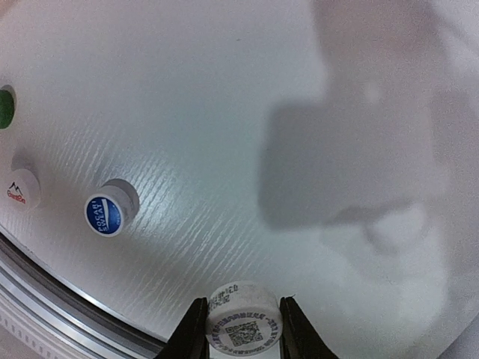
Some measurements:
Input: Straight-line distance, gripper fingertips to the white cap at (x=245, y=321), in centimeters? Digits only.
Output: 1.4
